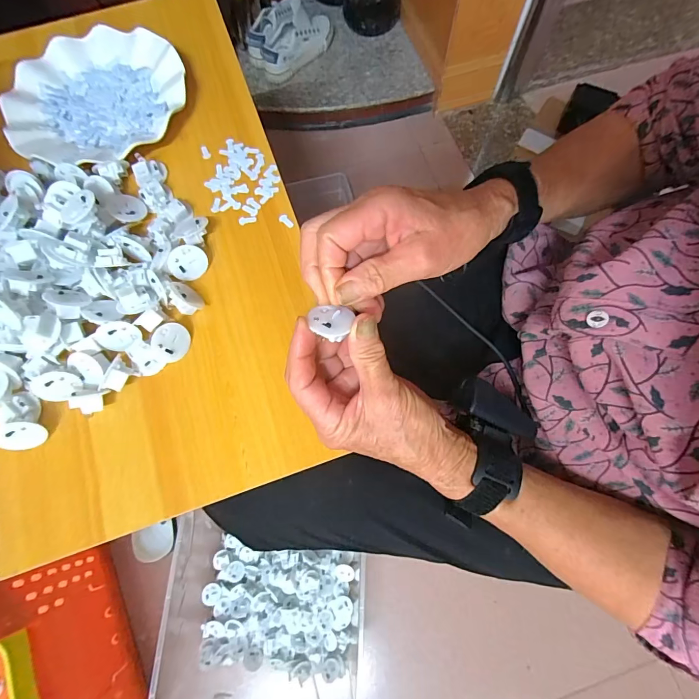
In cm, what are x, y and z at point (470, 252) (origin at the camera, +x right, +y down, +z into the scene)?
(7.8, -6.3, 24.3)

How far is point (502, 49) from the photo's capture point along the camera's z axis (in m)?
0.93

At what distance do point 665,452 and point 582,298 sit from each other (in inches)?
4.21

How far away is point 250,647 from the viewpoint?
25.90 inches

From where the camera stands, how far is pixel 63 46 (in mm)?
419

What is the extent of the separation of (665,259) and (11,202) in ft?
1.64

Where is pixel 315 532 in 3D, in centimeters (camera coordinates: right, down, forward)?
(-3.1, 16.5, 34.4)

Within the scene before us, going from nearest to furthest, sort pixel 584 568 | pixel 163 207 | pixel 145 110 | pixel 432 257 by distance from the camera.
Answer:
pixel 432 257, pixel 584 568, pixel 163 207, pixel 145 110

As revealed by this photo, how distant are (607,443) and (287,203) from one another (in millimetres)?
343

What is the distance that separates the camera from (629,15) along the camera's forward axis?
107.7 cm

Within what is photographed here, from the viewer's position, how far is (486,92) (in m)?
1.02

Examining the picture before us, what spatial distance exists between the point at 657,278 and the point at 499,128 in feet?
3.29

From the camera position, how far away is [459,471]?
0.26 meters

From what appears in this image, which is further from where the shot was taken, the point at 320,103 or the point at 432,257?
the point at 320,103

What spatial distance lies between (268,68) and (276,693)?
1.37 meters

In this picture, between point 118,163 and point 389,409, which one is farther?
point 118,163

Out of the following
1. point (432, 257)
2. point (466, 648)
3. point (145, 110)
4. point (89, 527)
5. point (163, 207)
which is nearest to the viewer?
point (432, 257)

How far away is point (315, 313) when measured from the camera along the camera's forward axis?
0.846 feet

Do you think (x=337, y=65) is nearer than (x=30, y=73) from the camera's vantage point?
No

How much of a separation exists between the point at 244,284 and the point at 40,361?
0.579 feet

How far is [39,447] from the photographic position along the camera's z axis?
30.9 centimetres

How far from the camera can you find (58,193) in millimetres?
324

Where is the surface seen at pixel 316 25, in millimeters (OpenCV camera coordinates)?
(-91, -904, 1038)
